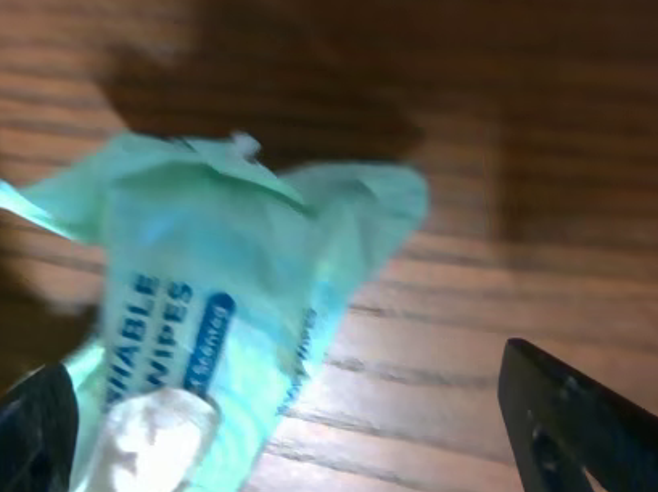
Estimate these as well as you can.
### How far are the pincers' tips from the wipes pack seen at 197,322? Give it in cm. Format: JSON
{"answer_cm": 2.0}

